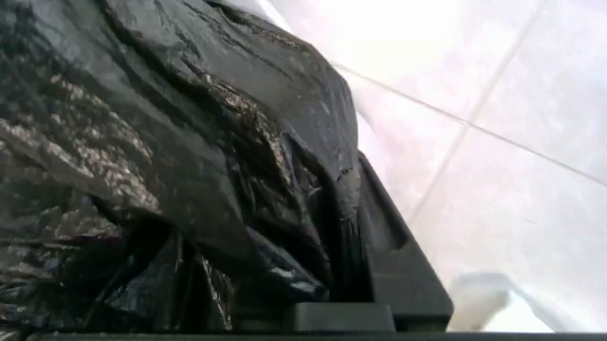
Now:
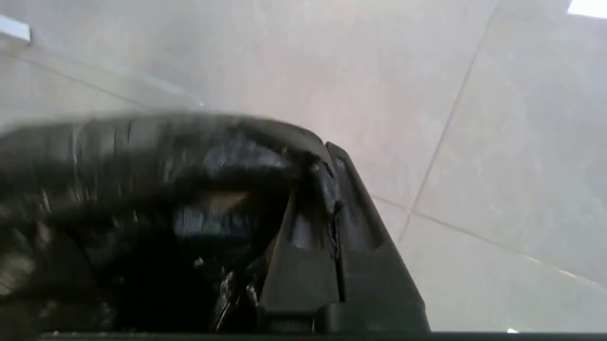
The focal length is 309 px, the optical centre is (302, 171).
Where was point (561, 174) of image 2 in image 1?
out of view
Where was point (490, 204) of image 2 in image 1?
[552, 120]
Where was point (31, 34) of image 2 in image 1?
out of view
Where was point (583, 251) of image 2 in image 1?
out of view
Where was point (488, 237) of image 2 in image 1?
[545, 153]
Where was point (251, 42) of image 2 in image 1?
out of view
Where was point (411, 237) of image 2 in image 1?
[465, 149]
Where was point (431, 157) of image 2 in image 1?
[497, 72]
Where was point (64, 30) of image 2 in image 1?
out of view
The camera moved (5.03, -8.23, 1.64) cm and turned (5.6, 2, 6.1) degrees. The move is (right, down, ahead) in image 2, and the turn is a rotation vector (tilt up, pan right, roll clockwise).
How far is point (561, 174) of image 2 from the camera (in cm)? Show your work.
In image 1: out of view, so can't triangulate
Estimated depth ~ 30.0 cm
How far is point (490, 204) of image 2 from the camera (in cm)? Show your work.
In image 1: (552, 120)
Lens distortion: small
Corrected for the turn = (552, 120) rotated by (-5.6, -2, -6.1) degrees = (526, 127)
Parallax in y = 127 - 204 = -77 px
Pixels from centre = 127 - 171 = -44 px
Depth = (focal length * move down - pixels from centre * move ahead) / parallax = (309 * (-8.23) - (-44) * 1.64) / (-77) = (-2543.07 - (-72.16)) / (-77) = -2470.91 / (-77) = 32.1 cm
